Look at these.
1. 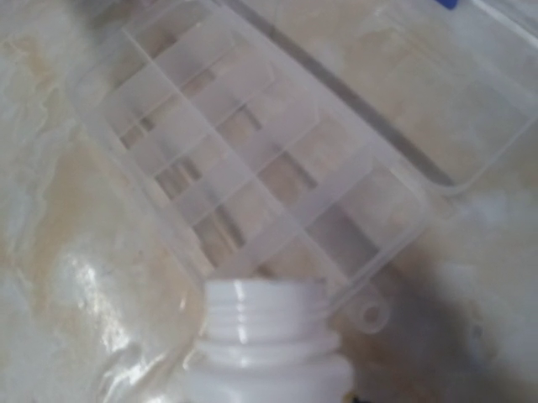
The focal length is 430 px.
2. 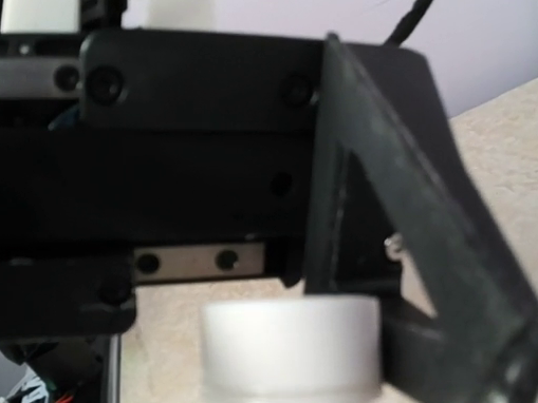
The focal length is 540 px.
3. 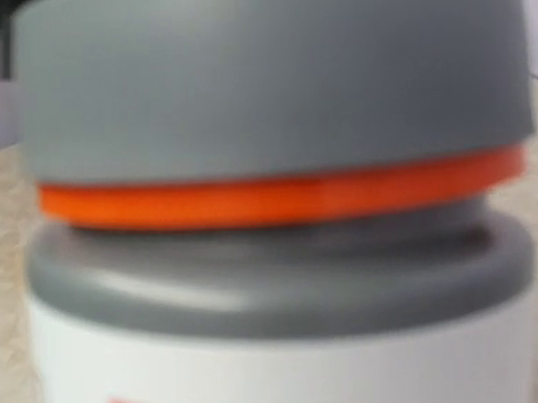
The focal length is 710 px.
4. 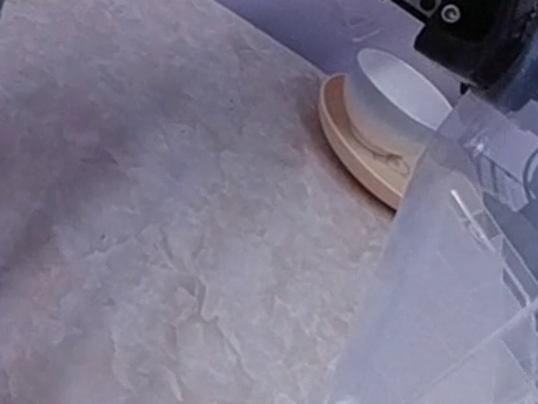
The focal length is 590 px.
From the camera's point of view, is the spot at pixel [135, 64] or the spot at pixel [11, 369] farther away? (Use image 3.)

spot at pixel [11, 369]

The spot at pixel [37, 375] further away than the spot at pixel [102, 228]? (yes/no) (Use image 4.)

no

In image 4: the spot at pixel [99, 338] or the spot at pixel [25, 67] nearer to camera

spot at pixel [99, 338]

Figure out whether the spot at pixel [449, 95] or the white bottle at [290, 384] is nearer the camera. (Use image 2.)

white bottle at [290, 384]

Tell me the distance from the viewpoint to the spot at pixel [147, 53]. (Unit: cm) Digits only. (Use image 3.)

4.9

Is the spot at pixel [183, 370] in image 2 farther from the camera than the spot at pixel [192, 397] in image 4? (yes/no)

yes

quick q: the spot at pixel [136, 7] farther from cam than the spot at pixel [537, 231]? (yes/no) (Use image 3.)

no

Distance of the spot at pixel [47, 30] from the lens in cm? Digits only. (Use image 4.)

42.8

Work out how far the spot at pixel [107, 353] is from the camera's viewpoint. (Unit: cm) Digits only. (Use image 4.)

27.5

